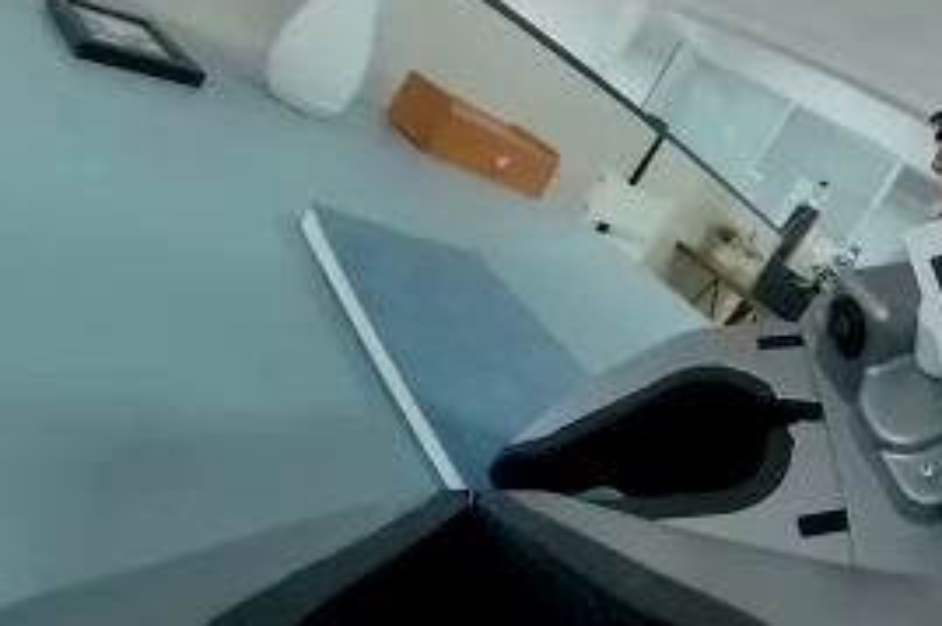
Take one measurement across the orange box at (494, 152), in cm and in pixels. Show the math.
True size ≈ 26.6 cm
Edge pixels: (395, 100), (550, 181)
Size in the image = √((550 - 395)² + (181 - 100)²) = 175 px
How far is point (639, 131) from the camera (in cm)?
131.4
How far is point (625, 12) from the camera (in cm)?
408.7
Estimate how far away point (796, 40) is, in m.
3.083
